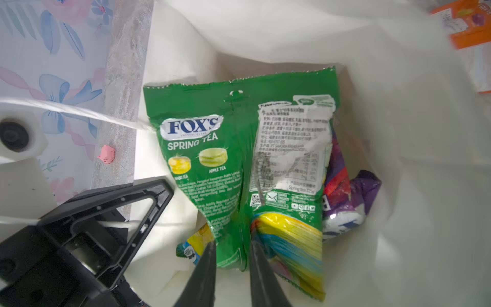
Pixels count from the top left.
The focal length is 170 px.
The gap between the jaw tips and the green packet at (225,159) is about 2 in.
